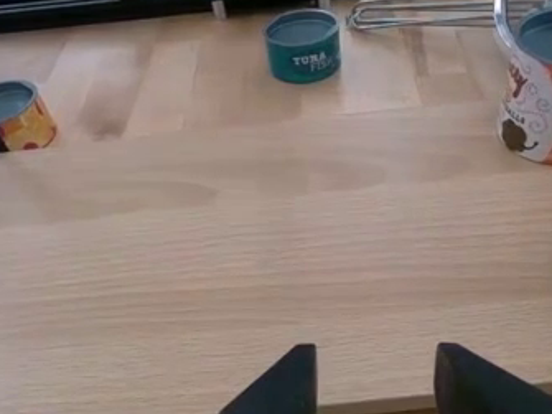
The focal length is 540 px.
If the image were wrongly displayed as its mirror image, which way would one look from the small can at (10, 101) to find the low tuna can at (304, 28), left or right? Left.
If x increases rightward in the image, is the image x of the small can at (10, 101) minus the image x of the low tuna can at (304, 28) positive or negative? Negative.
